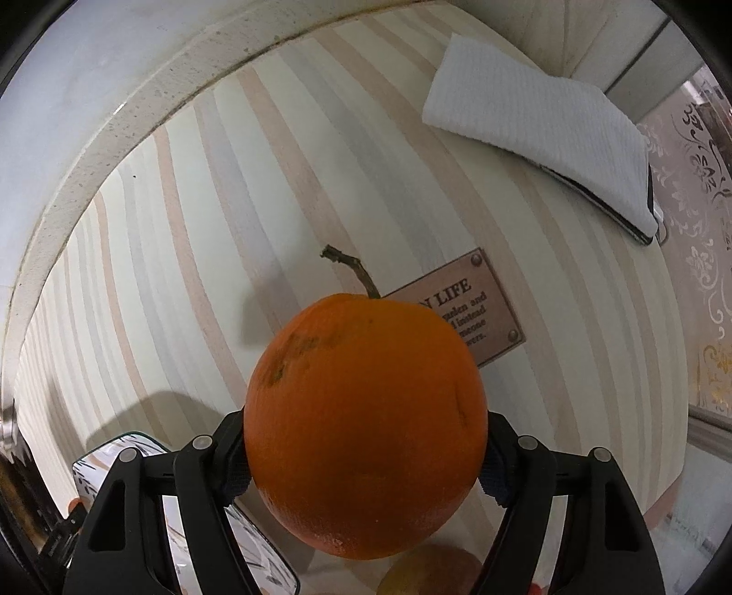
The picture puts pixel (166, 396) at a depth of 15cm.
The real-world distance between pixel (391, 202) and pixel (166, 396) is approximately 19cm.
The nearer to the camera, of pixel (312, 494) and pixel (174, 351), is pixel (312, 494).
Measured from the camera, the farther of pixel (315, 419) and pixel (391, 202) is pixel (391, 202).
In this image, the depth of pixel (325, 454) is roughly 6cm.
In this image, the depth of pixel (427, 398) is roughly 7cm.
